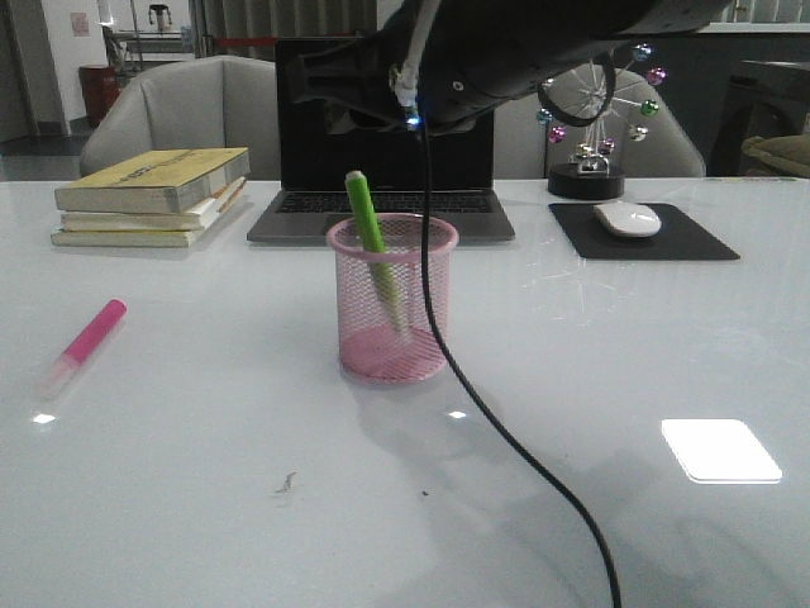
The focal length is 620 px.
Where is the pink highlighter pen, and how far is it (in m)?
(86, 345), 0.463 m
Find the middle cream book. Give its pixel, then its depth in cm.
(196, 215), 69.8 cm
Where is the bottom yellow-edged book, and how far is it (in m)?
(62, 237), 0.697 m
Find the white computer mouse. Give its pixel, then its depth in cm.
(620, 218), 70.3 cm
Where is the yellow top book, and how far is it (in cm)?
(113, 183), 72.6 cm
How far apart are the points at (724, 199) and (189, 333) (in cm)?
73.9
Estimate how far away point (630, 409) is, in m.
0.411
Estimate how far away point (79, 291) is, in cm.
59.1
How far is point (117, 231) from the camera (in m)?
0.700
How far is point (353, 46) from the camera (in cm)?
84.8
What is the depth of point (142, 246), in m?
0.695
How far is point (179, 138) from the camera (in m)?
1.207
